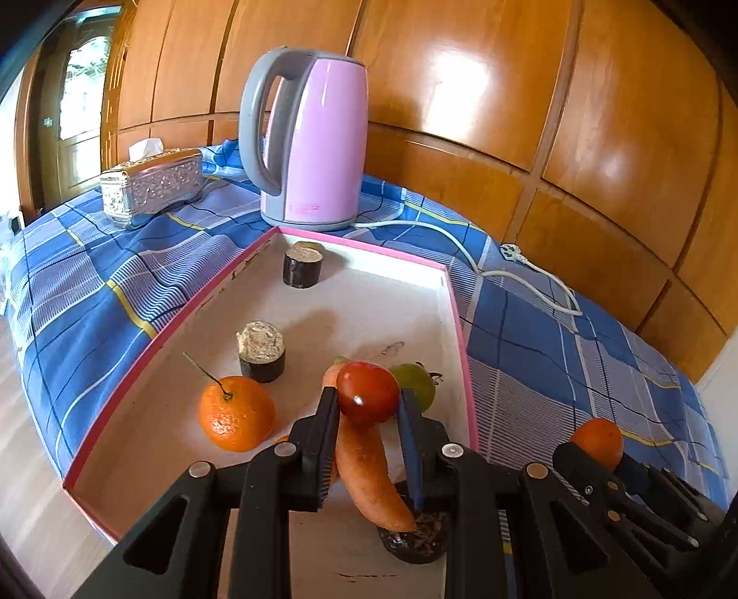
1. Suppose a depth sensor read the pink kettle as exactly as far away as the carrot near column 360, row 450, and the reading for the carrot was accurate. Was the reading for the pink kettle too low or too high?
too low
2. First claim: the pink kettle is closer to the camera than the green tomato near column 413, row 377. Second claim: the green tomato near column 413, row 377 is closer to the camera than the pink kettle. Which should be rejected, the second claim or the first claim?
the first claim
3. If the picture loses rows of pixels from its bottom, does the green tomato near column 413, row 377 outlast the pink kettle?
no
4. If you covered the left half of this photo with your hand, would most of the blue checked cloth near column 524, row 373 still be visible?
yes
